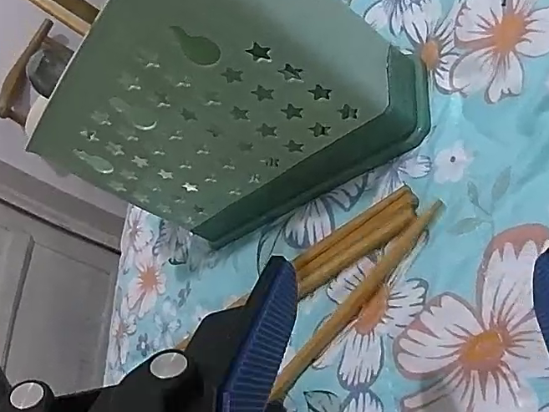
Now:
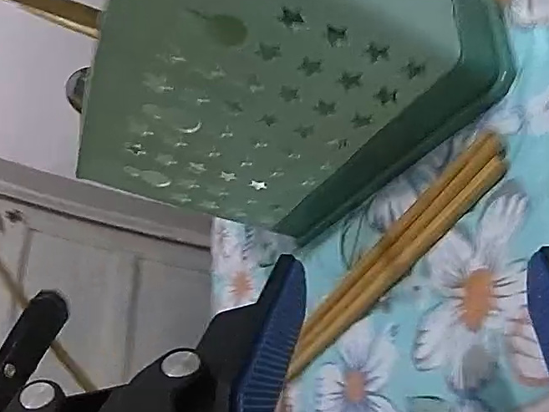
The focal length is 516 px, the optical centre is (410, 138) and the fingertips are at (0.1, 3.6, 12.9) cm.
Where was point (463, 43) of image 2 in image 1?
[391, 95]
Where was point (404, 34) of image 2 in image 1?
[347, 82]
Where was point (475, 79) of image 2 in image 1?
[396, 128]
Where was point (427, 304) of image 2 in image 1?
[324, 311]
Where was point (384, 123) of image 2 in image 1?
[312, 152]
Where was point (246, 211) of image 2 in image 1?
[172, 208]
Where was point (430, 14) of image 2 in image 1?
[370, 68]
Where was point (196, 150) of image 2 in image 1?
[145, 146]
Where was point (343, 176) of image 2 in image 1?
[266, 192]
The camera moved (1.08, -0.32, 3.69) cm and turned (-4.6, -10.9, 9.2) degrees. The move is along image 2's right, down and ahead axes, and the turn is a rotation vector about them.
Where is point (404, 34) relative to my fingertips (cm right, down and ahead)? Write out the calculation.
Same point in image 1: (347, 82)
Lens distortion: small
With the camera's turn undone = (347, 82) rotated by (4.6, 10.9, -9.2) degrees = (433, 43)
Parallax in x = 433 - 404 = 29 px
Pixels from centre = 433 - 410 = 23 px
Depth = (focal length * move right - pixels from centre * move ahead) / parallax = (516 * 1.08 - 23 * 3.69) / 29 = (557.28 - 84.87) / 29 = 472.41 / 29 = 16.3 cm
Right of the camera = (x - centre x) * depth / focal length = (404 - 410) * 16.3 / 516 = -0.2 cm
Down from the camera = (y - centre y) * depth / focal length = (34 - 138) * 16.3 / 516 = -3.3 cm
Offset = (right, down, depth) - fingertips = (-0.2, -3.3, 16.3) - (0.1, 3.6, 12.9) = (-0.3, -6.9, 3.4) cm
Is that point where the fingertips would close? no
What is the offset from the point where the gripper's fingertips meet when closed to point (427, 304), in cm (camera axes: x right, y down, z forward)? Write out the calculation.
Same point in image 1: (324, 311)
Lens distortion: too large to triangulate
Depth ~ 19.0 cm
Right of the camera ~ 0.6 cm
Down from the camera ~ 6.3 cm
Offset = (right, down, depth) - fingertips = (0.6, 6.3, 19.0) - (0.1, 3.6, 12.9) = (0.5, 2.7, 6.1) cm
Is that point where the fingertips would close? no
